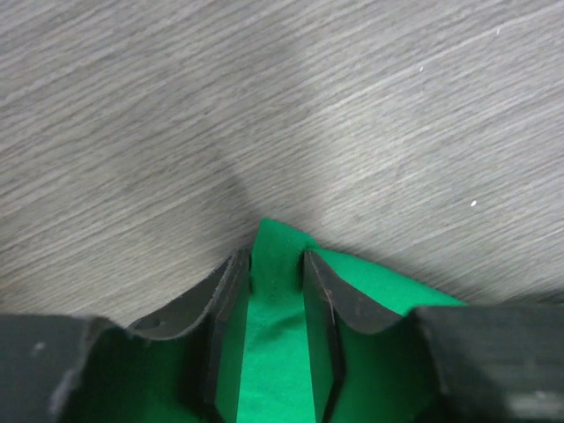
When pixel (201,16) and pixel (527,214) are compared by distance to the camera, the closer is pixel (201,16).
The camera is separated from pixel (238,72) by 0.132 metres.
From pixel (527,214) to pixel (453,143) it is 0.053 metres.
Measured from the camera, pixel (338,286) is 0.098 metres away.
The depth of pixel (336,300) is 0.087 metres.
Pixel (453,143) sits 0.147 metres from the camera.
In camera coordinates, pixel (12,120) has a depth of 0.129 metres.
